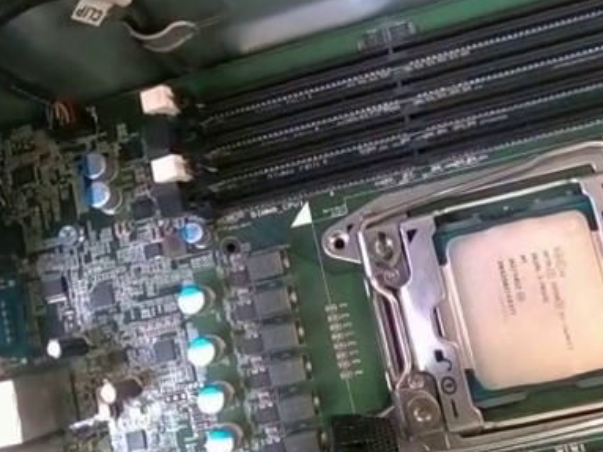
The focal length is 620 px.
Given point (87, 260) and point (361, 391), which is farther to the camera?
point (87, 260)

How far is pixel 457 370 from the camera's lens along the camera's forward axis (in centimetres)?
16.3

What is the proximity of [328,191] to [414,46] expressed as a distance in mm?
49

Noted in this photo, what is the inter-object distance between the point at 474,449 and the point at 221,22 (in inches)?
5.43

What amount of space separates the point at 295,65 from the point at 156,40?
0.041 metres

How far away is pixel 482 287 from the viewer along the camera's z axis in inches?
6.46

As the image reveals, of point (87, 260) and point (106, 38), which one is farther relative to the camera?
point (87, 260)

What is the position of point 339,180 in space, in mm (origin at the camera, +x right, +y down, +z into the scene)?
(11, -13, 182)

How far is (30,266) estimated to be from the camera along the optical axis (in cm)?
19.7

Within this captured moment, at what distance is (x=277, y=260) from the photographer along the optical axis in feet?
0.582

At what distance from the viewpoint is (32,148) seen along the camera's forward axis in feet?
0.662

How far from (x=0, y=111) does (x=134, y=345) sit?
0.275 feet

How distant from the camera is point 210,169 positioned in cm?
18.5

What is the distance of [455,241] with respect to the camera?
0.550 ft

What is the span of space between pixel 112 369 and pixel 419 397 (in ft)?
0.302

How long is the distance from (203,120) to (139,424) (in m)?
0.093

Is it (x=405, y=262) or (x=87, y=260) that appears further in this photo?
(x=87, y=260)

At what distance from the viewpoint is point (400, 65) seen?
18.2cm

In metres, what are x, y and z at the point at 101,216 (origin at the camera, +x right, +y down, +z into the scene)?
(-0.062, -0.003, 0.195)

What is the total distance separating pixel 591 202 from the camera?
0.162 meters

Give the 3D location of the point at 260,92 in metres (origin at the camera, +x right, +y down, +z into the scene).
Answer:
(-0.012, -0.040, 0.188)
